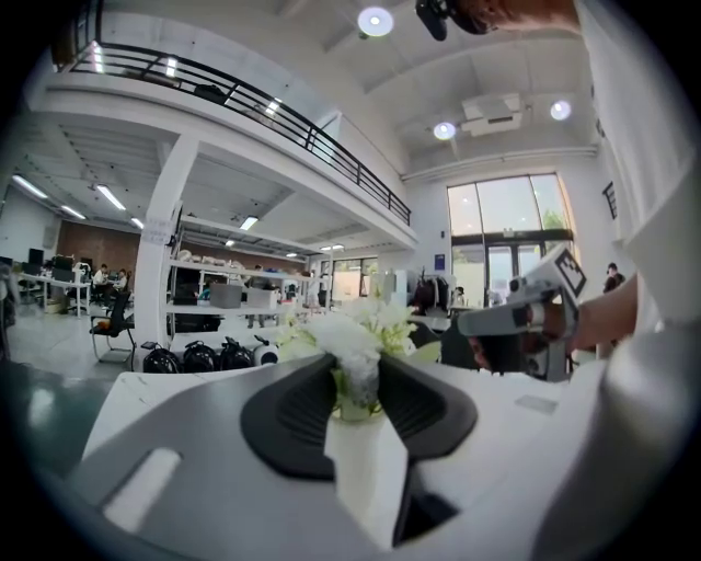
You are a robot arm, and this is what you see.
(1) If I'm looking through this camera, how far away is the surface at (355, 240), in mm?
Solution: 5253
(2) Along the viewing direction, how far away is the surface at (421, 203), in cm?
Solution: 493.0
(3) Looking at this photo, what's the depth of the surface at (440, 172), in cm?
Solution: 421.6
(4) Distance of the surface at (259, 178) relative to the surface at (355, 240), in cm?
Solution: 348.1
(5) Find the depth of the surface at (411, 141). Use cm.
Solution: 434.6
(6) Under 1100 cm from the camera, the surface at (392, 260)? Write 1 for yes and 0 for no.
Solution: 1
